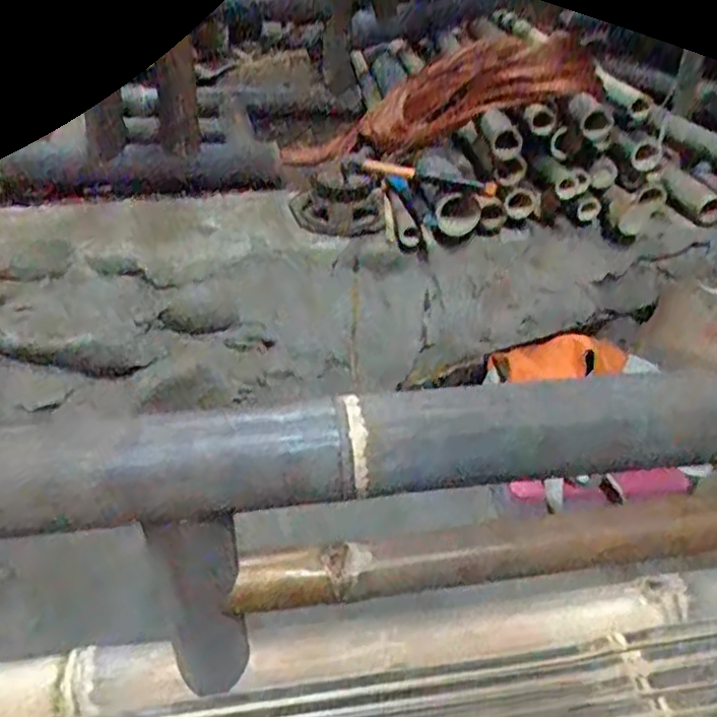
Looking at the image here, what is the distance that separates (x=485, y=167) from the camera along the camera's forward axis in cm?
108.6

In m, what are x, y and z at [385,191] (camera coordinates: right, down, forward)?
(0.042, -0.261, 1.100)

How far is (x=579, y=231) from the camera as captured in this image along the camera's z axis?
1103 millimetres

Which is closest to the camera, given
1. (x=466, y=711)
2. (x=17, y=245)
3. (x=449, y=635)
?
(x=466, y=711)

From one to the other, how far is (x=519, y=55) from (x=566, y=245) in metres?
0.323

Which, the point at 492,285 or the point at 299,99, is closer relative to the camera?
the point at 492,285

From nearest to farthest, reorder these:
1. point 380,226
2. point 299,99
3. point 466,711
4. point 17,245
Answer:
point 466,711 → point 17,245 → point 380,226 → point 299,99

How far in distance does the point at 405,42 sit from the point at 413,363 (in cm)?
85.1

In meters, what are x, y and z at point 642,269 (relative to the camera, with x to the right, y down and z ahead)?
(0.462, -0.145, 1.146)

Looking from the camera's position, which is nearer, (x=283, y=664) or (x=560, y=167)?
(x=283, y=664)

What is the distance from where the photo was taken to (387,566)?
1.623 ft

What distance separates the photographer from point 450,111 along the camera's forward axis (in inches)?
46.07

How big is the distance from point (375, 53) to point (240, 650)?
57.25 inches

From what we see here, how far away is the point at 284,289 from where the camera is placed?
1.049 metres

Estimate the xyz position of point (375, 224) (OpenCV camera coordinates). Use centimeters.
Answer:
(2.6, -20.5, 107.8)

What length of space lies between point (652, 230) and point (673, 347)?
242 mm

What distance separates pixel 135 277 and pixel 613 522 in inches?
28.34

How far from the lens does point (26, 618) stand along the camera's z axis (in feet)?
3.057

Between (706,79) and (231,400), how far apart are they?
3.108ft

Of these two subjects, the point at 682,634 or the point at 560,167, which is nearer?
the point at 682,634

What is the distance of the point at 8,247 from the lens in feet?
3.145

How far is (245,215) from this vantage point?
109.6cm

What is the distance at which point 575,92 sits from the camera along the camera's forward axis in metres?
1.034
